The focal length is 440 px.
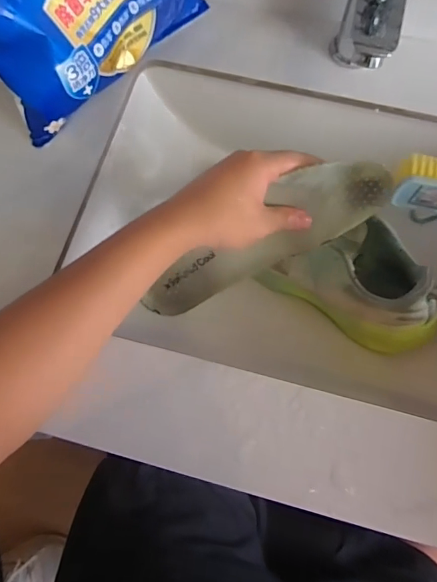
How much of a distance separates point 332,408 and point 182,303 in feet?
0.64

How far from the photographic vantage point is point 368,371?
1.605ft

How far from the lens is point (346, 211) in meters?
0.40

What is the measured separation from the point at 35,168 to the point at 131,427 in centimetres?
27.2

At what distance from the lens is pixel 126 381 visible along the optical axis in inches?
14.24

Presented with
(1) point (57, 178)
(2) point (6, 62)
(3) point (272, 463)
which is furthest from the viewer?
(1) point (57, 178)

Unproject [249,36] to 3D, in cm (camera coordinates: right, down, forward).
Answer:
(3.4, -27.8, 47.9)

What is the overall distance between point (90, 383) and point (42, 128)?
10.05 inches

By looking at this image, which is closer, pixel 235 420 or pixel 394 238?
pixel 235 420

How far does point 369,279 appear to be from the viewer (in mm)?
483

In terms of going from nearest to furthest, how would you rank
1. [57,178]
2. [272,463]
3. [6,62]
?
[272,463]
[6,62]
[57,178]

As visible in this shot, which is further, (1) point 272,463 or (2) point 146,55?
(2) point 146,55

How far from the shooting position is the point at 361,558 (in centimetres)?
66.7

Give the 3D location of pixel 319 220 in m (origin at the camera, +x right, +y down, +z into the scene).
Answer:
(0.094, -0.066, 0.409)

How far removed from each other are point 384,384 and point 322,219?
20.4 cm

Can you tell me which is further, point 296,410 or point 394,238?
point 394,238

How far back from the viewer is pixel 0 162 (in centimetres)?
44.0

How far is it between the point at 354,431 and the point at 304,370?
6.69 inches

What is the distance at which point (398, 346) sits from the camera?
0.44m

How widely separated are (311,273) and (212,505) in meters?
0.34

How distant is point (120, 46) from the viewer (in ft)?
1.43

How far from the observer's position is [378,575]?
64.9cm

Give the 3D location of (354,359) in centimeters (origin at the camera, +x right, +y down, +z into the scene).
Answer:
(15.3, 7.8, 49.4)
